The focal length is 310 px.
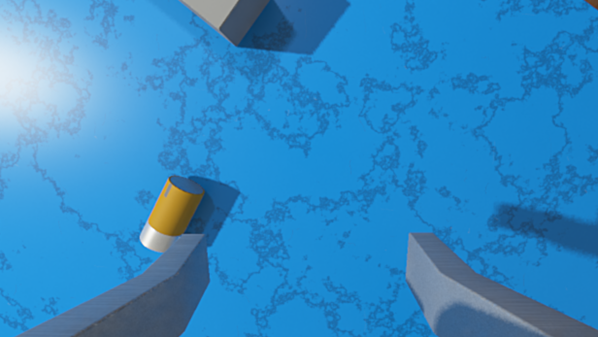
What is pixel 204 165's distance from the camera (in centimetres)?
28.5

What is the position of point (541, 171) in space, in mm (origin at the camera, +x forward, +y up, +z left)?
(279, -3, -220)

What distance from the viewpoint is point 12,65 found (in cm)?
27.4

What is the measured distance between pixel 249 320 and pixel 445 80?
0.294 meters

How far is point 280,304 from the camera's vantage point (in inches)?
12.09

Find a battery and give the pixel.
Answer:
(171, 213)

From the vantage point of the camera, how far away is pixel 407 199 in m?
0.286

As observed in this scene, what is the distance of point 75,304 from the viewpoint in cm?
31.2

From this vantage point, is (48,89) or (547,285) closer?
(48,89)

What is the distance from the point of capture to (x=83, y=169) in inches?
11.35

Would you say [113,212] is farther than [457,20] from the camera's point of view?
Yes

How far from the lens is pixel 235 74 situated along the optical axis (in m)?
0.271

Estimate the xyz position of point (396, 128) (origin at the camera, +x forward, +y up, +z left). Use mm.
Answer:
(275, 36, -88)

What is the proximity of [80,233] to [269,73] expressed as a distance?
240 millimetres

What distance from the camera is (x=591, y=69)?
263 mm

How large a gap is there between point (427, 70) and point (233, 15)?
0.167 metres

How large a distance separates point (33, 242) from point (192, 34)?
25.6 cm
